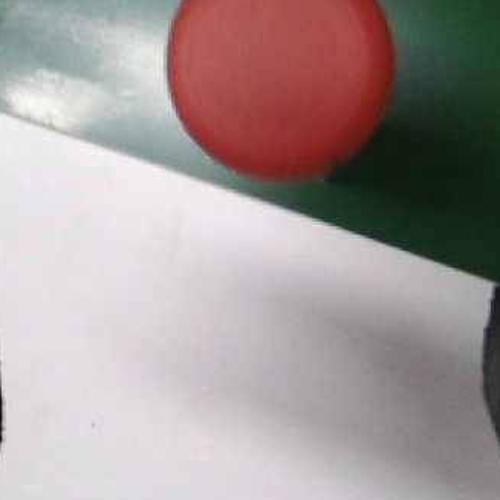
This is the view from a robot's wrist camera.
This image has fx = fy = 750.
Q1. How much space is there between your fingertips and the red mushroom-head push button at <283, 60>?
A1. 5.2 centimetres

